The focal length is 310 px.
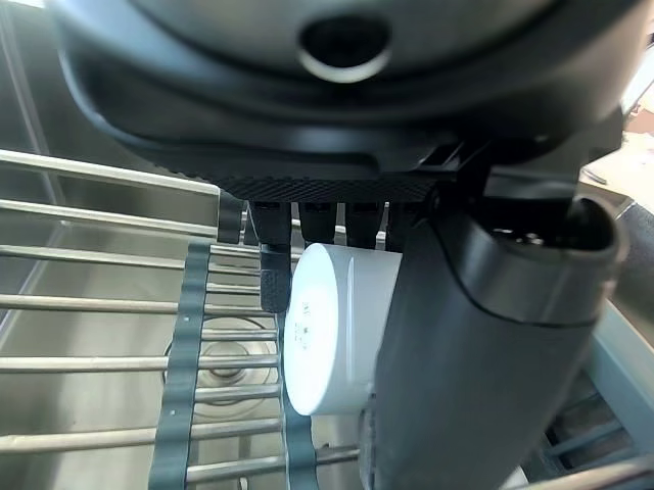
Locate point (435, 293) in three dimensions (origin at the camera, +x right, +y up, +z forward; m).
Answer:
(0.019, -0.007, 0.063)

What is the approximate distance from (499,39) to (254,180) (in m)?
0.061

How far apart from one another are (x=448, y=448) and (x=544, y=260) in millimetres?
50

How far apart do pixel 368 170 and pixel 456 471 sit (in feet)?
0.243

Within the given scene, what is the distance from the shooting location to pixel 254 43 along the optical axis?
4.4 centimetres

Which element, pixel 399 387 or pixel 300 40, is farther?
pixel 399 387

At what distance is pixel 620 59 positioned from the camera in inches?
1.66

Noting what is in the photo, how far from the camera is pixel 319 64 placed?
4.6 cm

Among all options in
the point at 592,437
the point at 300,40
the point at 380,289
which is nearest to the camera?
the point at 300,40

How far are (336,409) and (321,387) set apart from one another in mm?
10

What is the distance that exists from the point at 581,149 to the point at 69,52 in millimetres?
84

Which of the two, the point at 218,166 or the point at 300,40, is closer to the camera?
the point at 300,40

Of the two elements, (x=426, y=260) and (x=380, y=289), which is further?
(x=380, y=289)

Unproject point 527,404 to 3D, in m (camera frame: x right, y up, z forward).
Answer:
(0.040, -0.032, 0.067)

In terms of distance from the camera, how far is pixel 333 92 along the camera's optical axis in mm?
49

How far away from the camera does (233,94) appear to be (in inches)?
1.92

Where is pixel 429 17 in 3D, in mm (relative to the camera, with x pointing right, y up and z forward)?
(11, 31, 39)

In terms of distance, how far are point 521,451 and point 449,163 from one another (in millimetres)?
69

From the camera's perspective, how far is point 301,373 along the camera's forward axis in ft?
0.371

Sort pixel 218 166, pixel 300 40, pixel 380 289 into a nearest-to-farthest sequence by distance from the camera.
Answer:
pixel 300 40 → pixel 218 166 → pixel 380 289

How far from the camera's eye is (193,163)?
0.207 feet

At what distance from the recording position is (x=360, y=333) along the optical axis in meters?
0.095

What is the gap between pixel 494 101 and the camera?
47 millimetres
